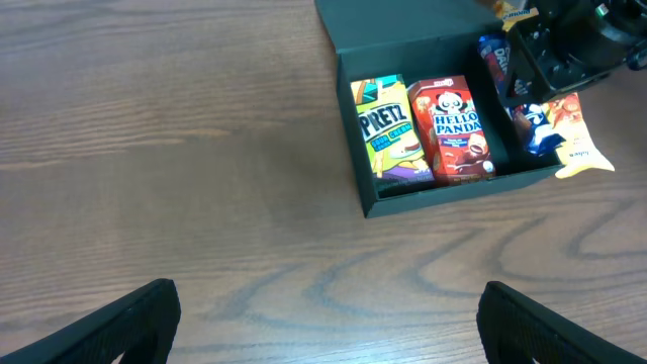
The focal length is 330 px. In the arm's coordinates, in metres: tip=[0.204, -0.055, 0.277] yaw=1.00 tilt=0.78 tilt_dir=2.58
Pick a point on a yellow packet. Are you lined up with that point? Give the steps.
Yellow packet: pixel (580, 156)
Where the gripper would land if it went straight down: (325, 294)
Gap right in the picture ≈ 0.300 m
Gap up in the picture ≈ 0.158 m
Picture right, in the arm's axes = (cos(yaw), sin(yaw)) = (cos(1.00), sin(1.00)) = (0.540, 0.841)
Picture up, in the arm's axes = (-sin(yaw), cos(yaw)) = (-0.841, 0.540)
Move = gap right · picture right + gap up · picture up = 0.300 · (0.540, 0.841) + 0.158 · (-0.841, 0.540) = (0.029, 0.338) m
New position = tip + move = (0.204, -0.055) + (0.029, 0.338) = (0.233, 0.283) m
Length of the move = √(0.029² + 0.338²) = 0.339 m
Lined up (within 0.02 m)? 0.339 ≥ 0.02, so no
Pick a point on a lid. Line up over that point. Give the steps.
Lid: pixel (365, 23)
Where the gripper would land if it went straight down: (325, 294)
Gap right in the picture ≈ 0.045 m
Gap up in the picture ≈ 0.319 m
Picture right, in the arm's axes = (cos(yaw), sin(yaw)) = (cos(1.00), sin(1.00)) = (0.540, 0.841)
Picture up, in the arm's axes = (-sin(yaw), cos(yaw)) = (-0.841, 0.540)
Move = gap right · picture right + gap up · picture up = 0.045 · (0.540, 0.841) + 0.319 · (-0.841, 0.540) = (-0.244, 0.210) m
New position = tip + move = (0.204, -0.055) + (-0.244, 0.210) = (-0.040, 0.155) m
Length of the move = √((-0.244)² + 0.210²) = 0.322 m
Lined up before moving (within 0.02 m)? 0.322 ≥ 0.02, so no
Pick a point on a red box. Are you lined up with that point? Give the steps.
Red box: pixel (455, 145)
Where the gripper would land if it went straight down: (325, 294)
Gap right in the picture ≈ 0.142 m
Gap up in the picture ≈ 0.160 m
Picture right, in the arm's axes = (cos(yaw), sin(yaw)) = (cos(1.00), sin(1.00)) = (0.540, 0.841)
Picture up, in the arm's axes = (-sin(yaw), cos(yaw)) = (-0.841, 0.540)
Move = gap right · picture right + gap up · picture up = 0.142 · (0.540, 0.841) + 0.160 · (-0.841, 0.540) = (-0.058, 0.206) m
New position = tip + move = (0.204, -0.055) + (-0.058, 0.206) = (0.146, 0.151) m
Length of the move = √((-0.058)² + 0.206²) = 0.214 m
Lined up (within 0.02 m)? 0.214 ≥ 0.02, so no
